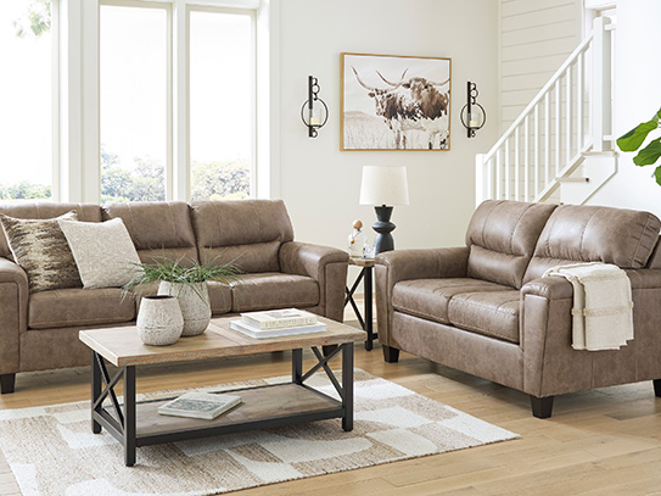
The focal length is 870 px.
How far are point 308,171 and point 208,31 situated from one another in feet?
4.77

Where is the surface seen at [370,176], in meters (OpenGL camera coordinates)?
(0.26, 0.47, -5.72)

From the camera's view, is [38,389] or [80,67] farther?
[80,67]

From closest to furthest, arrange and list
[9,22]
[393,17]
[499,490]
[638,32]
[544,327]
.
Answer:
1. [499,490]
2. [544,327]
3. [638,32]
4. [9,22]
5. [393,17]

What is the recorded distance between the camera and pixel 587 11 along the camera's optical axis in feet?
24.7

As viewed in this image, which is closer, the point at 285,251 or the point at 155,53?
the point at 285,251

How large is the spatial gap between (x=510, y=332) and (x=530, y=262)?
839mm

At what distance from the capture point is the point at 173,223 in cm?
541

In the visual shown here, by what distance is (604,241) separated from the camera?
14.2 feet

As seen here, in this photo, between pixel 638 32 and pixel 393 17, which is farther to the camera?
pixel 393 17

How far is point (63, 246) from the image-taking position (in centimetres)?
478

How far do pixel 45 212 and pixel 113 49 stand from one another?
2384 mm

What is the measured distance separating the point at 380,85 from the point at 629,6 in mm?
2754

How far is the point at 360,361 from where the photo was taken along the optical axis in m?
5.18

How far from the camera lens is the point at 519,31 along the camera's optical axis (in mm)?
8149

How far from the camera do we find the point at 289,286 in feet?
16.8

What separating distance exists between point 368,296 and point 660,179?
186 centimetres

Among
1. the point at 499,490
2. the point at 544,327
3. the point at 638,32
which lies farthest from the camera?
the point at 638,32

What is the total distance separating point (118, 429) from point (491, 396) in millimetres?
1900

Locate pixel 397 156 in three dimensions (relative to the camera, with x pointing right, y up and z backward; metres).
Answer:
(0.61, 0.84, -8.01)

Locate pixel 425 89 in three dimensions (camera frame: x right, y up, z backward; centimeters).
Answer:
(87, 146, -806)

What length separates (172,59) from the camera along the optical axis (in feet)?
23.5

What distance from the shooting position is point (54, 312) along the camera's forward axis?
445cm
